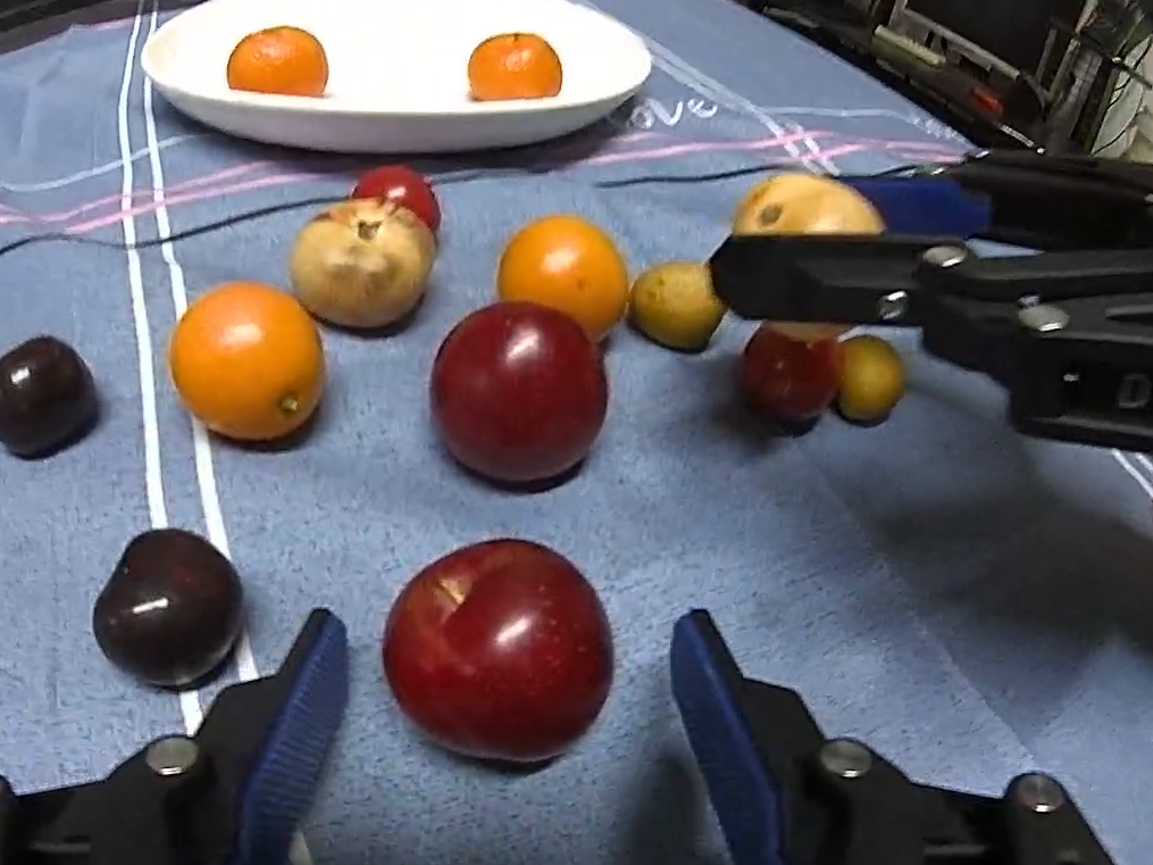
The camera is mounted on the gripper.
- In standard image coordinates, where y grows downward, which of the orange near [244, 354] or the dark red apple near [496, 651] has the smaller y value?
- The orange
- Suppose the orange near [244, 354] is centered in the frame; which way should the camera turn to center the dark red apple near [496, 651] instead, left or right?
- Right
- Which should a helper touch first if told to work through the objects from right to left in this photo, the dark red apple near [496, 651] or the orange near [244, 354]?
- The dark red apple
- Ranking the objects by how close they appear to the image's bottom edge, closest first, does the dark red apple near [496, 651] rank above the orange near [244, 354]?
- Yes
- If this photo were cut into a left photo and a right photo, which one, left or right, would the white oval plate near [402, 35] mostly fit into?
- Left
